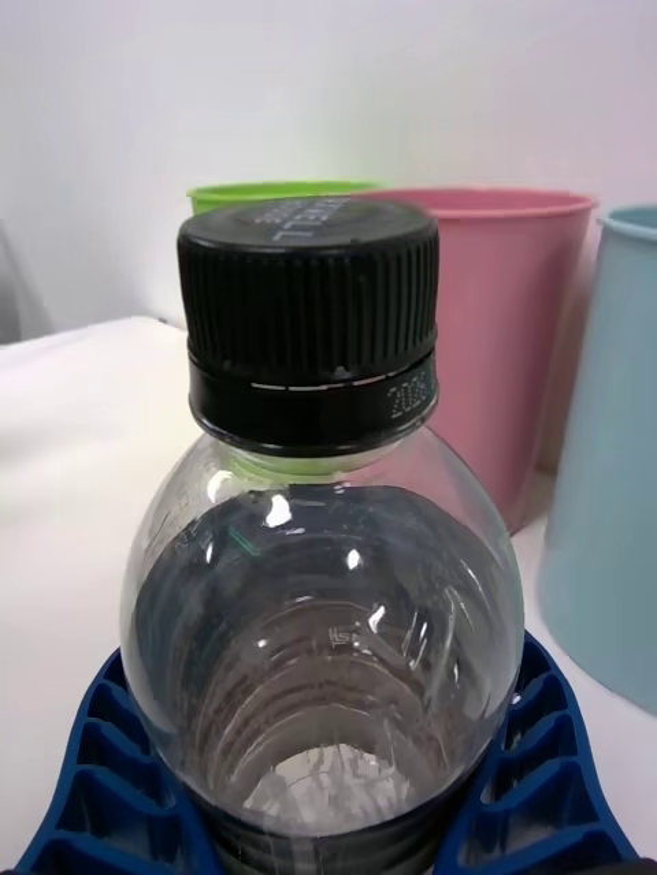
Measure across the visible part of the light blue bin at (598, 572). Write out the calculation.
Real span: about 20.6 cm
Edges: (597, 268), (597, 678)
Span in pixels = 678 - 268 = 410 px
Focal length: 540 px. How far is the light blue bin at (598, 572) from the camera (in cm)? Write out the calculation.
Depth = focal length * real span / span in pixels = 540 * 20.6 / 410 = 27.1 cm
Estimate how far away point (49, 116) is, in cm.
89.3
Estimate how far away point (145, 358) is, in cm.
72.1
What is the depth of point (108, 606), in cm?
33.5
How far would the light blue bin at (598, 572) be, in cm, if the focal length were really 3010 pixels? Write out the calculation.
Depth = focal length * real span / span in pixels = 3010 * 20.6 / 410 = 151.2 cm
